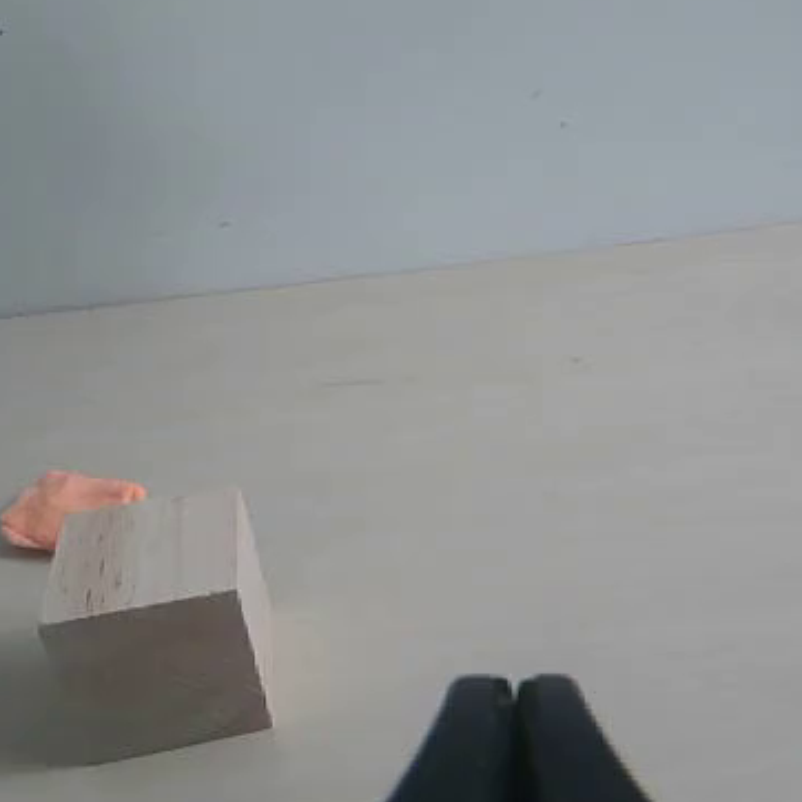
What advance is still needed to bring the fingertips level with the wooden cube at pixel 160,621? Roughly is fine. -> approx. 19 cm
Is the wooden cube at pixel 160,621 right of the gripper or left of it? -> left
